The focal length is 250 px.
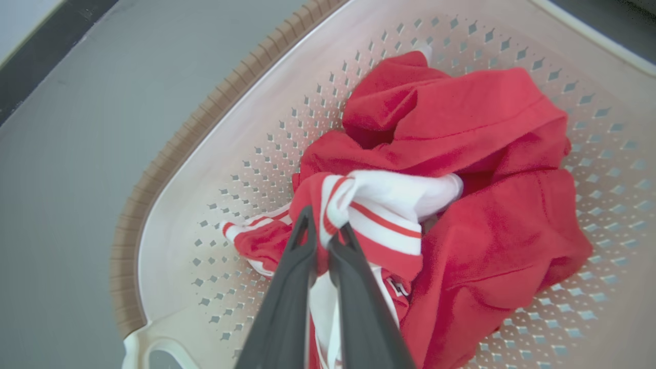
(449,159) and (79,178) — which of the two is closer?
(449,159)

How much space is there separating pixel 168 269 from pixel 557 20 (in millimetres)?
293

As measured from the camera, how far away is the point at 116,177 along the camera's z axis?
34.5cm

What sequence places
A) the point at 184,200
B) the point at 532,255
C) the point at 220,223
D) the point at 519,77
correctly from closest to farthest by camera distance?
the point at 519,77
the point at 532,255
the point at 184,200
the point at 220,223

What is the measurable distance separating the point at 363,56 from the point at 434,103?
3.66 inches

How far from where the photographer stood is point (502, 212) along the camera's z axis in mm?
155

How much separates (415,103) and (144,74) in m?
0.419

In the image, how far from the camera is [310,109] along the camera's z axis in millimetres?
213

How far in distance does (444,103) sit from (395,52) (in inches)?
4.08

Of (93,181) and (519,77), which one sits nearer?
(519,77)

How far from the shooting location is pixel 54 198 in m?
0.351

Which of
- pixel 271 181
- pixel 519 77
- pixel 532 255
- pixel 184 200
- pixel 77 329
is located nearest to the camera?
pixel 519 77

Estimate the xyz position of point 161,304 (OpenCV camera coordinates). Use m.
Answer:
(-0.098, 0.064, 0.143)

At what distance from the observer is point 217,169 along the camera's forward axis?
0.580 feet

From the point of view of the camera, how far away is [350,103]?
21.2 cm

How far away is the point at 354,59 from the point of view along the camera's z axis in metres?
0.201

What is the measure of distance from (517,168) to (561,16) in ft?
0.318

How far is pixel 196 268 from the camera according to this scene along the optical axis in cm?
17.9

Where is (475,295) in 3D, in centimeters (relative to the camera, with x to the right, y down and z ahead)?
(9.4, 6.5, 15.7)

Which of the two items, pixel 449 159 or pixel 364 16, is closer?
pixel 449 159

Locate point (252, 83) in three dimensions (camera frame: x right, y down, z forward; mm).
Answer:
(-46, -68, 151)

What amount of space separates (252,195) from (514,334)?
0.750ft

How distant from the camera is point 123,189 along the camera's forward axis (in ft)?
1.115
